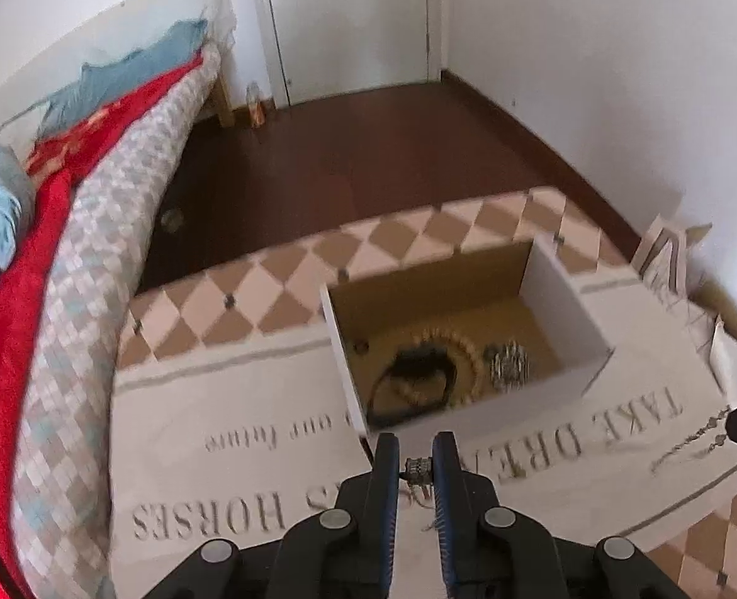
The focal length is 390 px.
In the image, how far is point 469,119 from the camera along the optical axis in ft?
5.29

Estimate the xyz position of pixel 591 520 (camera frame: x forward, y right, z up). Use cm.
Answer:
(20.9, 15.8, -15.6)

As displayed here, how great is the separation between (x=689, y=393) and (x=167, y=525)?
47.0 centimetres

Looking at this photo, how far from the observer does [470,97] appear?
174.0 cm

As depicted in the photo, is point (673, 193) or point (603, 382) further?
point (673, 193)

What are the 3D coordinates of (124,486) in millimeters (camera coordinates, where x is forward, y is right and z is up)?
(264, -224, -155)

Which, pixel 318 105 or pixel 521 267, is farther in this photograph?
pixel 318 105

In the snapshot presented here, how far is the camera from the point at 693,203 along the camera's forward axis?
66.6 cm

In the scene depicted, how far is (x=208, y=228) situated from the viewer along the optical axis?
1.26 metres

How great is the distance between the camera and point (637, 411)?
0.26 metres

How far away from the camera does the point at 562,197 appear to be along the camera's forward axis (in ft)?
1.47

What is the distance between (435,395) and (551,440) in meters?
0.10

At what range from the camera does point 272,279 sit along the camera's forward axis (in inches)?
15.61

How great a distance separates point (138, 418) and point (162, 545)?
0.12m

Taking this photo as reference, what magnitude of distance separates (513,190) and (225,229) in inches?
38.70

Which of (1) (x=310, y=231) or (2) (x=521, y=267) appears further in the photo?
(1) (x=310, y=231)

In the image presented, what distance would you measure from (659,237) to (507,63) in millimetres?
1160

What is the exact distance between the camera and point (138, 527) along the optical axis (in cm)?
23.9

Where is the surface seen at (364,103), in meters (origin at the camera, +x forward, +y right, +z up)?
(1.824, -0.046, 1.019)

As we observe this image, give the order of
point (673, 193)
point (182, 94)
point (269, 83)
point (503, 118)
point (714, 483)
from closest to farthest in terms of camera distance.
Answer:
point (714, 483), point (673, 193), point (182, 94), point (503, 118), point (269, 83)

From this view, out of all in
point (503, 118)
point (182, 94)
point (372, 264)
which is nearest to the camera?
point (372, 264)

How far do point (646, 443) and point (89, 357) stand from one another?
0.59 metres

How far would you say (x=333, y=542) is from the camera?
0.208 ft
